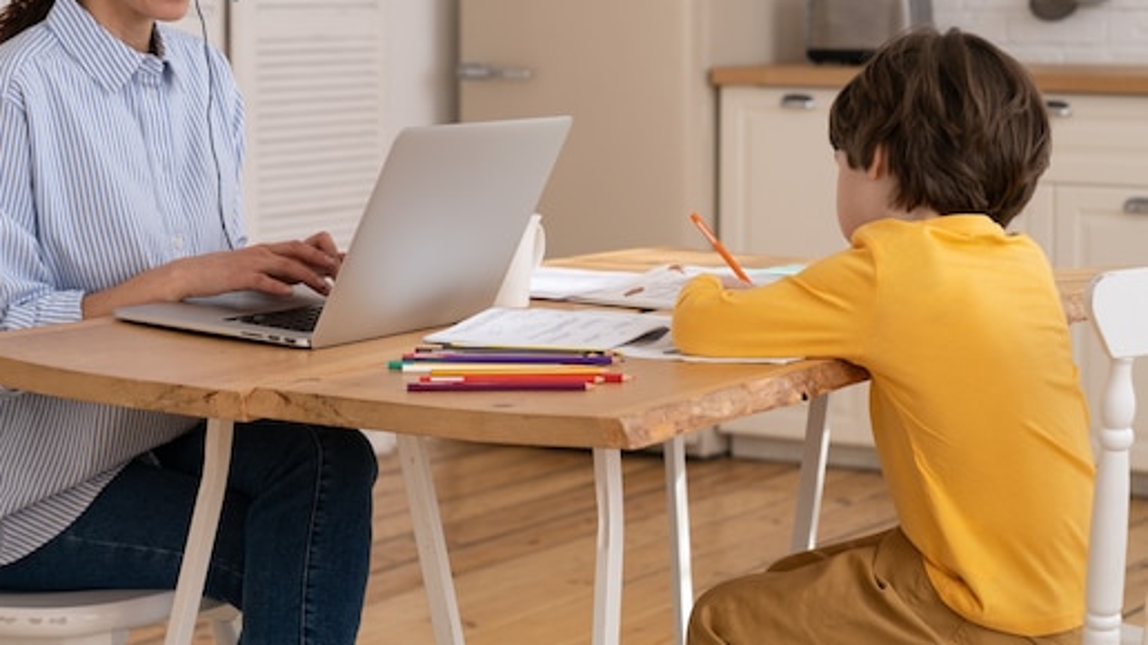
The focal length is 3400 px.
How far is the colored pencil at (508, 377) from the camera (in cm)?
291.2
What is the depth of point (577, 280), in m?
4.031
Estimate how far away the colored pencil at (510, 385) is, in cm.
287.6
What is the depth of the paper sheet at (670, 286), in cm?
388.9
